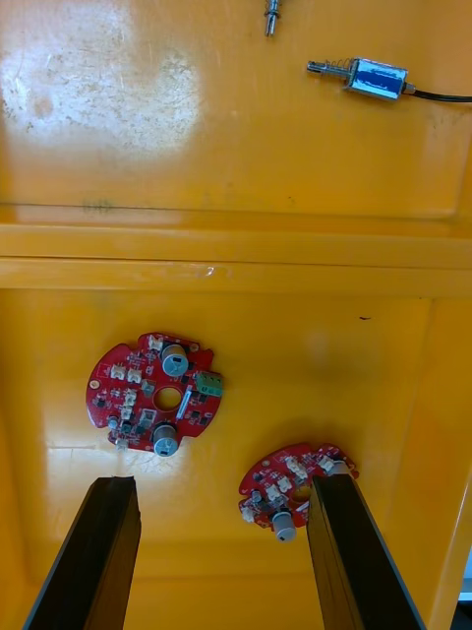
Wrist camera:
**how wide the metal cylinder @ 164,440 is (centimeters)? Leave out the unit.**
1.6

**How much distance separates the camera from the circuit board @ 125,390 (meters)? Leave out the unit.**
0.257

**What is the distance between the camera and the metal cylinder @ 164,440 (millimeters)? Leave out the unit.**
262

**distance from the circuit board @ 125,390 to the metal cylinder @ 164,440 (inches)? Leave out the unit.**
1.7

